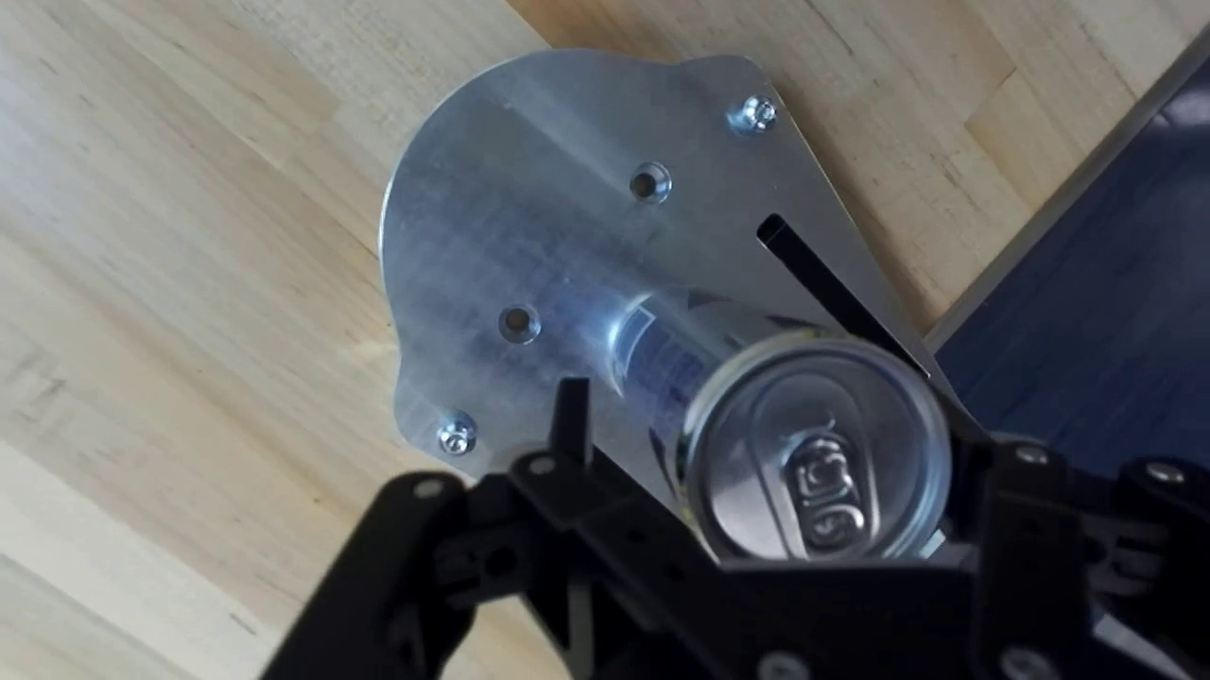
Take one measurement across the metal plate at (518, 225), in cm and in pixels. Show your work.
True size ≈ 17.6 cm
Edge pixels: (400, 367), (824, 175)
Size in pixels = √((824 - 400)² + (367 - 175)²) = 465 px
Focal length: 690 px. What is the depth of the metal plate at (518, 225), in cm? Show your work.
Distance from the camera = focal length × true size / size in pixels = 690 × 17.6 / 465 = 26.1 cm
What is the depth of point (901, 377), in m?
0.154
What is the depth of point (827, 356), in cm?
15.2
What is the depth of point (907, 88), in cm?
28.9
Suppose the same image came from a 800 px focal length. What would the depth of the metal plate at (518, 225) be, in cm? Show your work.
Distance from the camera = focal length × true size / size in pixels = 800 × 17.6 / 465 = 30.3 cm
